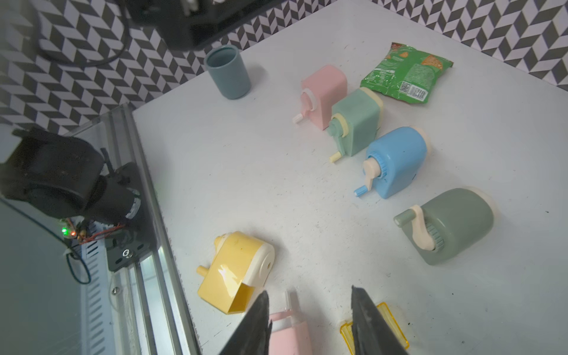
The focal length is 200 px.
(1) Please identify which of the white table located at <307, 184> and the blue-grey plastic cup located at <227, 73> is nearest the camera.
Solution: The white table.
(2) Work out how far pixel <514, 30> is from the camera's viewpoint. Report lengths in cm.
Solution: Approximately 36.0cm.
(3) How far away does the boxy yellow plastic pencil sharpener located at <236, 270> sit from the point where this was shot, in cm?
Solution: Approximately 24.2cm.
